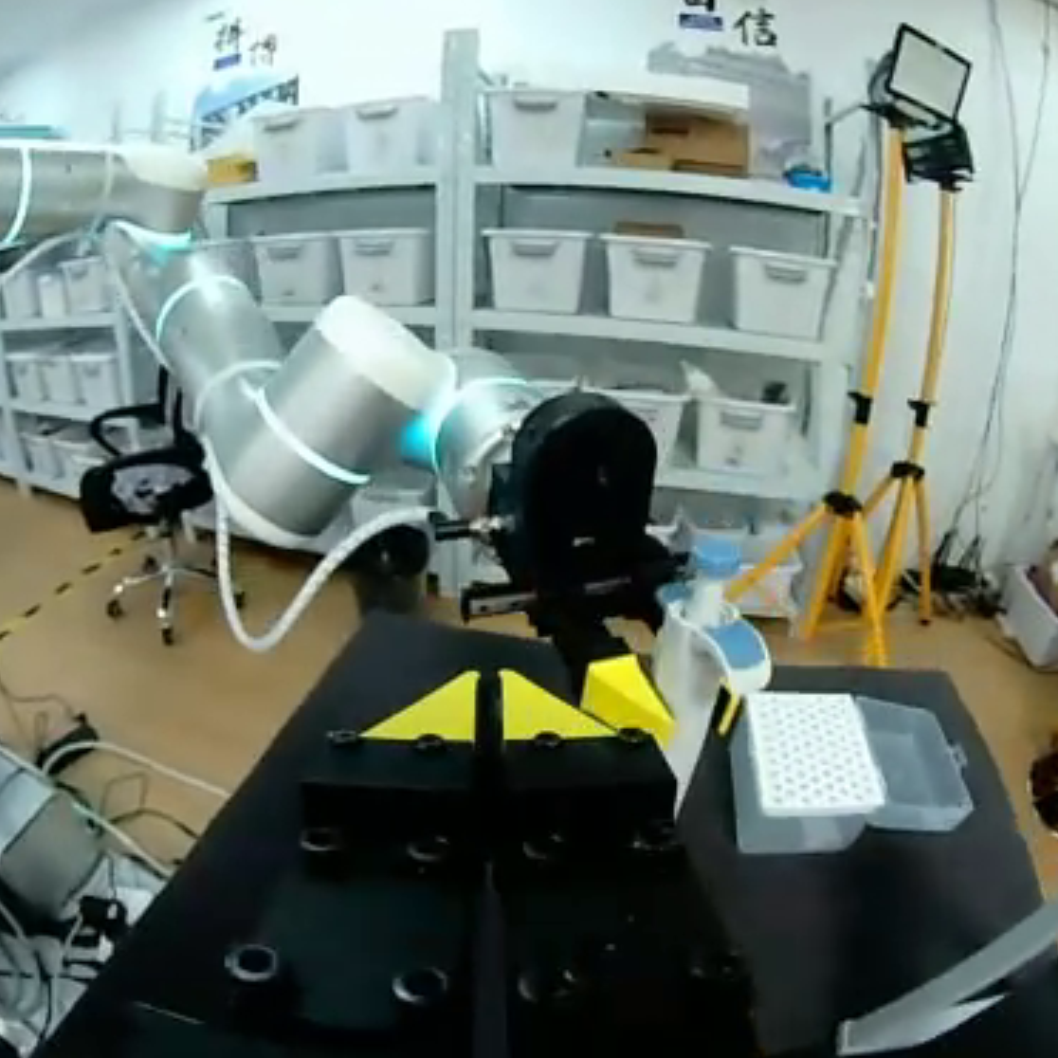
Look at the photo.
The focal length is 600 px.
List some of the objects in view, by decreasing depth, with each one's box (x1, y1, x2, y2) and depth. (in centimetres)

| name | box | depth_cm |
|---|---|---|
| white storage bin | [6, 353, 46, 404] | 231.8 |
| white storage bin | [37, 353, 82, 407] | 223.3 |
| white storage bin | [0, 270, 40, 321] | 220.3 |
| white storage bin | [68, 350, 122, 412] | 213.6 |
| white storage bin | [34, 270, 68, 319] | 211.6 |
| white storage bin | [60, 256, 108, 316] | 199.4 |
| white storage bin | [253, 233, 338, 304] | 176.3 |
| white storage bin | [336, 228, 435, 307] | 169.9 |
| white storage bin | [250, 108, 341, 185] | 164.0 |
| white storage bin | [697, 398, 796, 475] | 160.9 |
| black office chair | [80, 373, 216, 646] | 159.4 |
| white storage bin | [344, 97, 438, 173] | 159.3 |
| white storage bin | [483, 230, 592, 313] | 159.2 |
| white storage bin | [603, 390, 688, 469] | 158.6 |
| white storage bin | [603, 233, 708, 321] | 152.5 |
| white storage bin | [486, 88, 586, 168] | 146.8 |
| white storage bin | [731, 245, 833, 338] | 144.5 |

